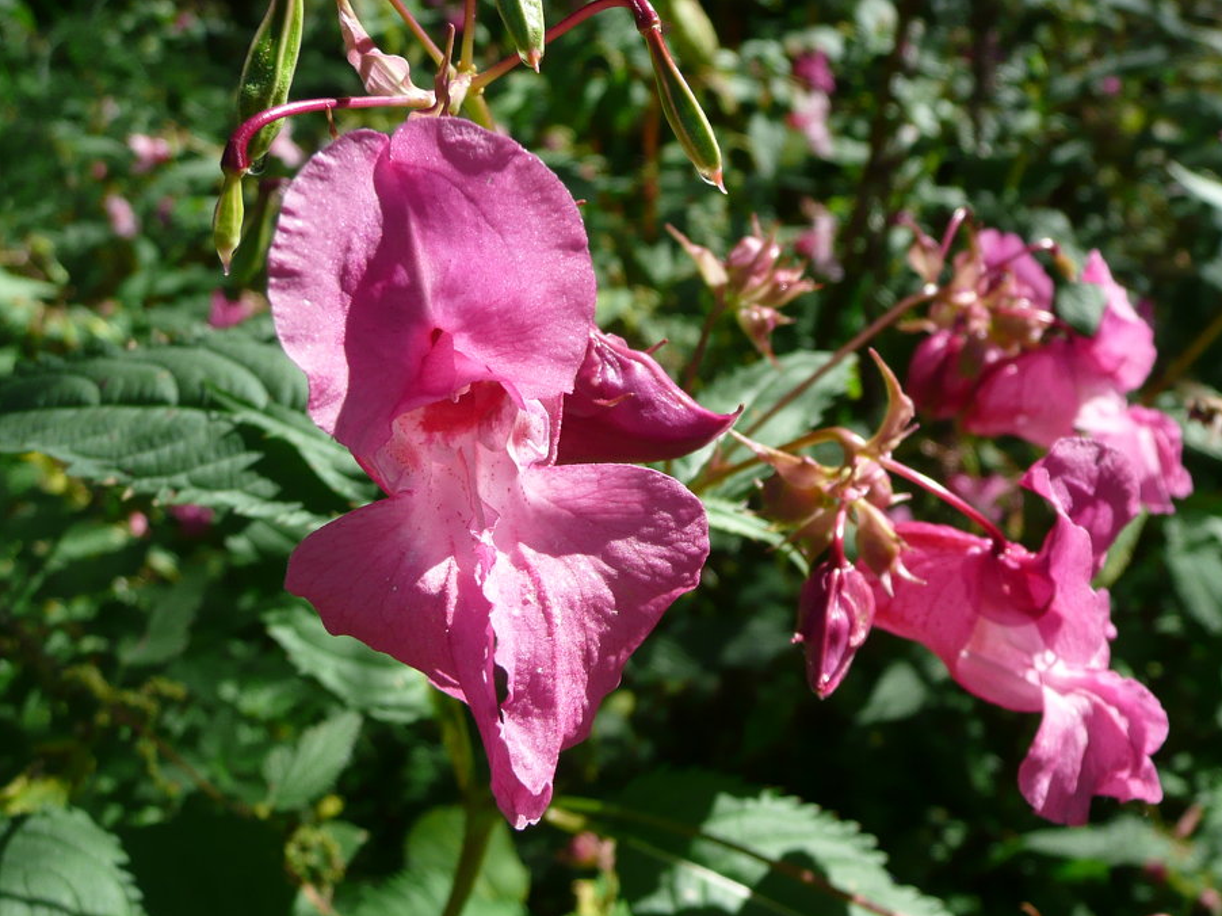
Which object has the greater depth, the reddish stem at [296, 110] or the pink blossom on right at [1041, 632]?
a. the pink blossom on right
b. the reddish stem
a.

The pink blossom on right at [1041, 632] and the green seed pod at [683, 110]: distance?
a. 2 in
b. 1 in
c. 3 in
a.

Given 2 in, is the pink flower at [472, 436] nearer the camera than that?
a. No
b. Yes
a.

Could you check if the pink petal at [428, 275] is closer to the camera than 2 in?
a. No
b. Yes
a.

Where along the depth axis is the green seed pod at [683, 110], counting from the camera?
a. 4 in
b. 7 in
a.

